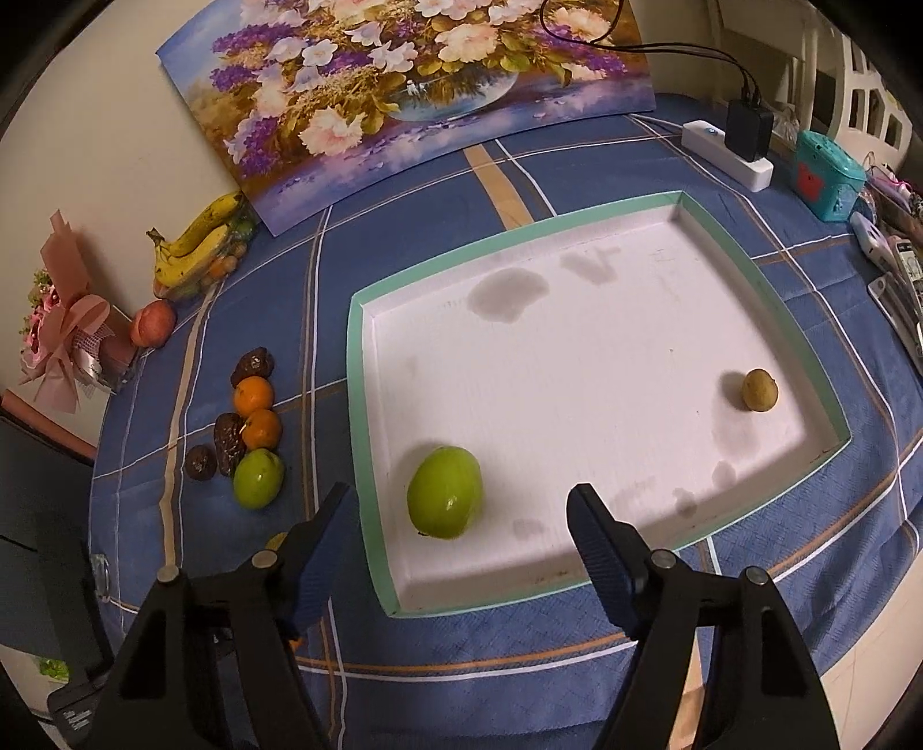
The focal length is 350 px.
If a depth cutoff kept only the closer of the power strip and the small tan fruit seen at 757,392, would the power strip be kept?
no
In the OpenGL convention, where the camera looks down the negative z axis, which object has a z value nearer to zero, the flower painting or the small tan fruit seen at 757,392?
the small tan fruit
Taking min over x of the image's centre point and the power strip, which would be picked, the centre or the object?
the centre
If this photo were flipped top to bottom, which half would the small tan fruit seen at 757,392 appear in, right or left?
right
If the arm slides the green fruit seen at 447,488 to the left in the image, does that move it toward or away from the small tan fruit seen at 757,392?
away from
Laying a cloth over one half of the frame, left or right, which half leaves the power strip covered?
right
